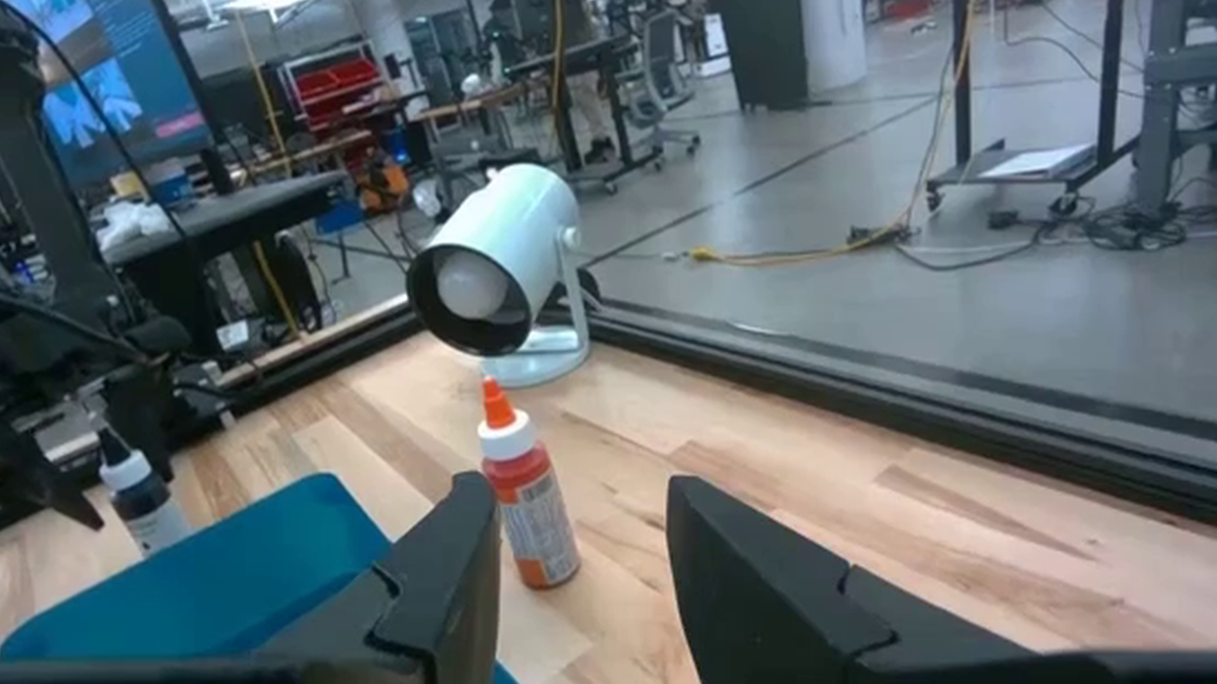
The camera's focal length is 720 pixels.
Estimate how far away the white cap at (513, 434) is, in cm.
36.0
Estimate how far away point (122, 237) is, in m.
1.25
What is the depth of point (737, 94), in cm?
441.9
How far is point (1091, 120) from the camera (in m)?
2.95
